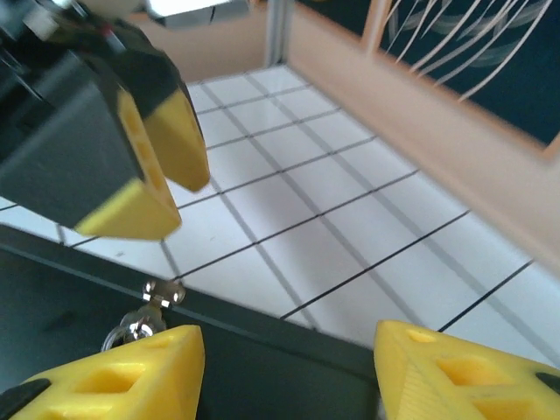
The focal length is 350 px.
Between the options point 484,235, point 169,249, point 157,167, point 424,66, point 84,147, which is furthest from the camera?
point 424,66

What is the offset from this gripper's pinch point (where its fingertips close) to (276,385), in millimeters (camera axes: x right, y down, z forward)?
(-3, 44, 65)

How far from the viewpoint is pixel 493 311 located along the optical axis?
15.51 inches

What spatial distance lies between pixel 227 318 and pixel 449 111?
0.490 m

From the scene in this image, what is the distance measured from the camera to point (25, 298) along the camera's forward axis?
0.573 feet

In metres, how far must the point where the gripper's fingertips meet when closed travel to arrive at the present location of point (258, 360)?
0.080

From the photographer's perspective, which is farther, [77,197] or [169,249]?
[169,249]

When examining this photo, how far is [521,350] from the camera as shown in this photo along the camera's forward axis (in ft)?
1.197

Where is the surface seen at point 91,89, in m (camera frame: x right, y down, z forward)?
(-0.064, -0.042, 0.116)

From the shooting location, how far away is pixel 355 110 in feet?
2.207

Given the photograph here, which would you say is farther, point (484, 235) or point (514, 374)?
point (484, 235)

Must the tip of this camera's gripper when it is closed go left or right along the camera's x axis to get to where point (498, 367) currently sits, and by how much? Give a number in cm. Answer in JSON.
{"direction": "right", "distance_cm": 3.9}

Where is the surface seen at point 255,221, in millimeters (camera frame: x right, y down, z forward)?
(-31, 11, 455)

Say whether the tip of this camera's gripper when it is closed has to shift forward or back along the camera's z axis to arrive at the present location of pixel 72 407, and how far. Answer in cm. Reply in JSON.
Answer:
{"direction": "back", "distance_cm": 3.5}

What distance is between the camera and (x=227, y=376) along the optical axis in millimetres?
158

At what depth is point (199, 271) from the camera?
0.398 meters

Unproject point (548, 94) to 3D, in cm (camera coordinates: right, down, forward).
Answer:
(32.0, -14.3, 40.8)

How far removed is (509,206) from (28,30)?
556 millimetres

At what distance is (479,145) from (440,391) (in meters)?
0.528

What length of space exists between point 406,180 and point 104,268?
1.517ft

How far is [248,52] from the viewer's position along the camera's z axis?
0.788 m

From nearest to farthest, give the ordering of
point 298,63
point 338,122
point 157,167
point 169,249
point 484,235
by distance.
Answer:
point 157,167 → point 169,249 → point 484,235 → point 338,122 → point 298,63

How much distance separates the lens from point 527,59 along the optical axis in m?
0.414

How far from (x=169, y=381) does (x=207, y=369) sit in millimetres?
99

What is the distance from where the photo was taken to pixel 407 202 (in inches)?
19.88

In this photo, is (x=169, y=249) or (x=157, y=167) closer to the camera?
(x=157, y=167)

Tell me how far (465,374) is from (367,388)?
0.100 m
